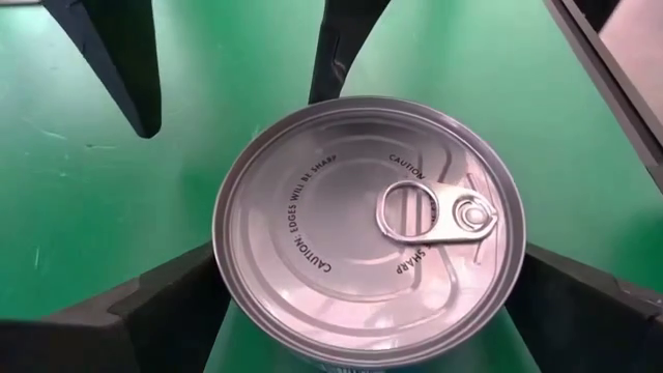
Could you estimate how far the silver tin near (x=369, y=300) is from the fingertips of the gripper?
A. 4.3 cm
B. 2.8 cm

A

